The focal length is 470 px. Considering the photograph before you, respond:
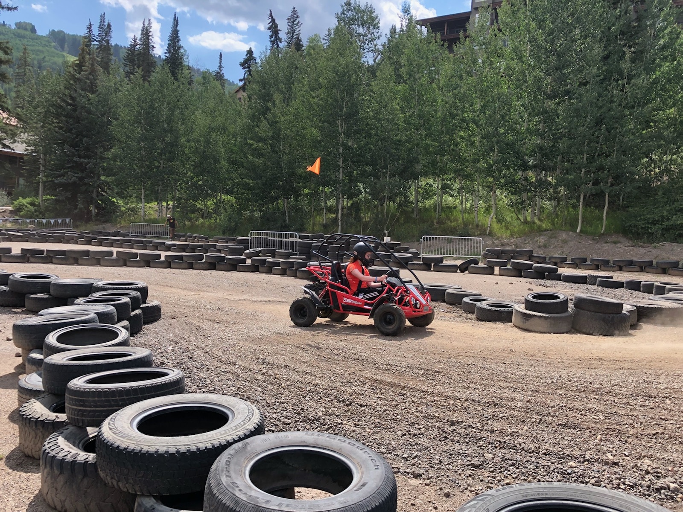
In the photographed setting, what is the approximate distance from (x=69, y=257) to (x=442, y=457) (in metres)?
18.5

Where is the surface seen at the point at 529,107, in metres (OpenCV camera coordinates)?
(10.17, -8.04, 25.72)

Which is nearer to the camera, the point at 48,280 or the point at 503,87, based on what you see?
the point at 48,280

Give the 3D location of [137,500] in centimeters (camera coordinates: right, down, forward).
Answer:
(-131, 157, 305)

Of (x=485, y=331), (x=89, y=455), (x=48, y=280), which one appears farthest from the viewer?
(x=48, y=280)

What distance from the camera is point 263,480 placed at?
3.16 meters

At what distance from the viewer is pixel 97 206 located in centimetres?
4209

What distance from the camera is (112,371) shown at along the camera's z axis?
454 centimetres

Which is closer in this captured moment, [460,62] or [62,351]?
[62,351]

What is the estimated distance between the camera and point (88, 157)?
4075 cm

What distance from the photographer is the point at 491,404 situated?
485 centimetres

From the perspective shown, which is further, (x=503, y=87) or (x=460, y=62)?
(x=460, y=62)

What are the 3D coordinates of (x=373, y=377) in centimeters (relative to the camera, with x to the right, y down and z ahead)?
(38, 146, 570)

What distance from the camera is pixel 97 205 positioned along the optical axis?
4200 centimetres

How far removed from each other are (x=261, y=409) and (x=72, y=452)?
1.81 metres

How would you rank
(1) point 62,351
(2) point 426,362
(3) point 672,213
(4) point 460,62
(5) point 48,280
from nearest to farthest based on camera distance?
(1) point 62,351, (2) point 426,362, (5) point 48,280, (3) point 672,213, (4) point 460,62

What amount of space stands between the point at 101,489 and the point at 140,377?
56.5 inches

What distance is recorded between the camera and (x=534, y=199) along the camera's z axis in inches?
1060

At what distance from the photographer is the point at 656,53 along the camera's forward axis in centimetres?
2594

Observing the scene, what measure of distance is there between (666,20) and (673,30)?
3.10 feet

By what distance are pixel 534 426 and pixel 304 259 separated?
1386 centimetres

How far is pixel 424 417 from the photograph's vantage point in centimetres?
460

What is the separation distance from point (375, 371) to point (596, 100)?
24006 mm
